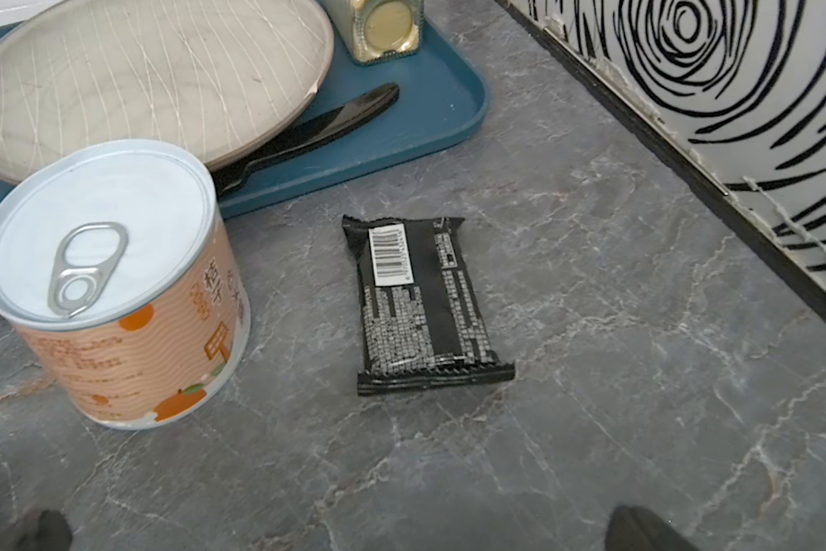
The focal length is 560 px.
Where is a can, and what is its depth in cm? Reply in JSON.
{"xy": [122, 294], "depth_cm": 16.2}
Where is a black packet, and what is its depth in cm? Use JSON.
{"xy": [420, 306], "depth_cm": 20.7}
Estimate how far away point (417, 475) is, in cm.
18.1
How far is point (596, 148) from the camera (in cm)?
27.3
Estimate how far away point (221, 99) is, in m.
0.30
